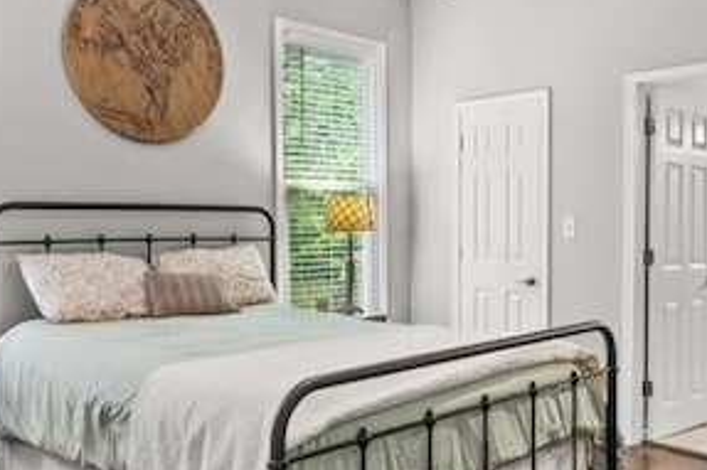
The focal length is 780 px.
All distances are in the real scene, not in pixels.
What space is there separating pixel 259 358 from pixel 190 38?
252 cm

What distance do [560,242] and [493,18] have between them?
1586 millimetres

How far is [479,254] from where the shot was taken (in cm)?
540

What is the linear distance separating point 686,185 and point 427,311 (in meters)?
1.97

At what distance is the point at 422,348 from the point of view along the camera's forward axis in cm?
278

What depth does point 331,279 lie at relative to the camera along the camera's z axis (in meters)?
5.36

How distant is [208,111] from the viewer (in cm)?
455

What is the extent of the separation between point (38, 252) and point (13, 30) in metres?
1.08

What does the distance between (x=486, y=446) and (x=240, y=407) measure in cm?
89

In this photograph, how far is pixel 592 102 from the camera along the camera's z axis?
4.75m

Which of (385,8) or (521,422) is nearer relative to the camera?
(521,422)

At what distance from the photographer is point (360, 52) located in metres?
5.49

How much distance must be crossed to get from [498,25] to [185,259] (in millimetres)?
2655

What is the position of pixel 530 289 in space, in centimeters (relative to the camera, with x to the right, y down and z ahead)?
(116, 36, 510)

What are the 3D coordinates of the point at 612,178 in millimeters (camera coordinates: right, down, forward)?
(1552, -340, 4665)

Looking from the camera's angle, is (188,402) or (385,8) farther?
(385,8)

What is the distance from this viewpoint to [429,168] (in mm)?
5690

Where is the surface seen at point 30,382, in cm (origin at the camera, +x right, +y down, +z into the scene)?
(-127, 58, 308)

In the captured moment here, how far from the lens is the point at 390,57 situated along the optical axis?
5.65 m

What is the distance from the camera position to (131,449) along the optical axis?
2363 millimetres

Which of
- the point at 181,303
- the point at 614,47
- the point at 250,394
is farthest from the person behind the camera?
the point at 614,47

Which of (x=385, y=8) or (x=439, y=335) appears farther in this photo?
(x=385, y=8)

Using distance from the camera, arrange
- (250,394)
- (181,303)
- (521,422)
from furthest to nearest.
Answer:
1. (181,303)
2. (521,422)
3. (250,394)
